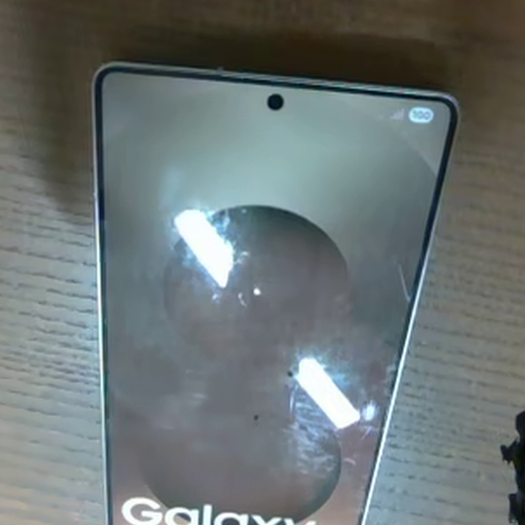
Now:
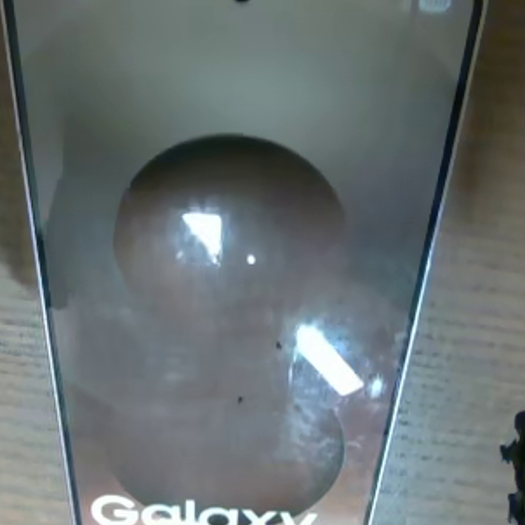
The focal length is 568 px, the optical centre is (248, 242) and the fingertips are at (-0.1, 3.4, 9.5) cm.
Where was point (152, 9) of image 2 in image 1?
[208, 112]
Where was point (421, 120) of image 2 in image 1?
[410, 202]
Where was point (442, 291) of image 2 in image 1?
[427, 333]
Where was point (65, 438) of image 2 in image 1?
[106, 446]
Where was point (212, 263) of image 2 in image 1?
[241, 304]
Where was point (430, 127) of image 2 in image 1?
[415, 207]
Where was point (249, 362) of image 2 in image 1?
[265, 387]
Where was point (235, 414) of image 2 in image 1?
[250, 430]
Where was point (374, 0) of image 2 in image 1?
[375, 113]
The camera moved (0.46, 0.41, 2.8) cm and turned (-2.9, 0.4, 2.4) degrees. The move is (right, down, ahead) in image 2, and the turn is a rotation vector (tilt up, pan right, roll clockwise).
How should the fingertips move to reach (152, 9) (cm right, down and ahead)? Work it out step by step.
In image 1: (208, 112)
Lens distortion: small
With the camera's turn undone = (208, 112) rotated by (2.9, -0.4, -2.4) degrees = (197, 83)
Parallax in y = 83 - 9 = 74 px
Pixels from centre = 83 - 242 = -159 px
Depth = (focal length · move down - pixels from centre · move ahead) / parallax = (568 · 0.41 - (-159) · 2.8) / 74 = (232.88 - (-445.2)) / 74 = 678.08 / 74 = 9.2 cm
Right of the camera = (x - centre x) · depth / focal length = (152 - 248) · 9.2 / 568 = -1.6 cm
Down from the camera = (y - centre y) · depth / focal length = (9 - 242) · 9.2 / 568 = -3.8 cm
From the fingertips = (right, down, depth) - fingertips = (-1.6, -3.8, 9.2) - (-0.1, 3.4, 9.5) = (-1.5, -7.2, -0.3) cm
Between the fingers? no
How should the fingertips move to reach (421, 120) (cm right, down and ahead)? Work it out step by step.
In image 1: (410, 202)
Lens distortion: small
With the camera's turn undone = (410, 202) rotated by (2.9, -0.4, -2.4) degrees = (404, 166)
Parallax in y = 166 - 120 = 46 px
Pixels from centre = 166 - 242 = -76 px
Depth = (focal length · move down - pixels from centre · move ahead) / parallax = (568 · 0.41 - (-76) · 2.8) / 46 = (232.88 - (-212.8)) / 46 = 445.68 / 46 = 9.7 cm
Right of the camera = (x - centre x) · depth / focal length = (421 - 248) · 9.7 / 568 = 3.0 cm
Down from the camera = (y - centre y) · depth / focal length = (120 - 242) · 9.7 / 568 = -2.1 cm
From the fingertips = (right, down, depth) - fingertips = (3.0, -2.1, 9.7) - (-0.1, 3.4, 9.5) = (3.1, -5.5, 0.2) cm
Between the fingers? no
